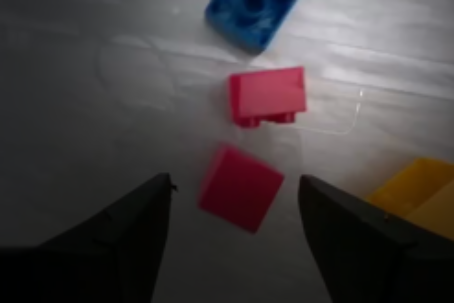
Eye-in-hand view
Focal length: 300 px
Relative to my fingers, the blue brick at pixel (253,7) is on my right.
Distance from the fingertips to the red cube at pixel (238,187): 2.4 cm.
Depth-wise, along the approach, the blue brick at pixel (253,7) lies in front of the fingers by 5.3 cm.
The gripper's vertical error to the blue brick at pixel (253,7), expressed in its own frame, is 6.4 cm up.
